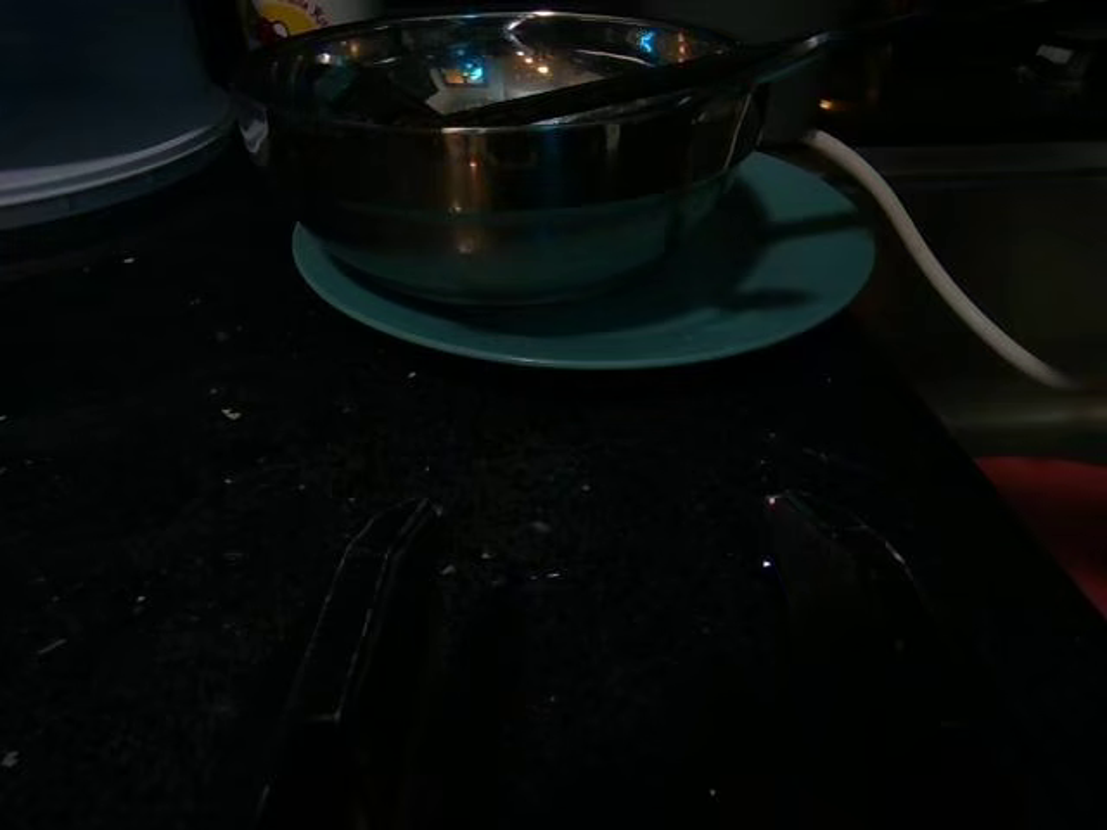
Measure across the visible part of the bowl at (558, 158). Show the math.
True span ≈ 13.9 cm
Endpoints: (253, 158), (741, 158)
Span in the image = 741 - 253 = 488 px
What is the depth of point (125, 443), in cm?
19.1
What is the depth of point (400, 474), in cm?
18.0
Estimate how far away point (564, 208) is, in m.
0.181
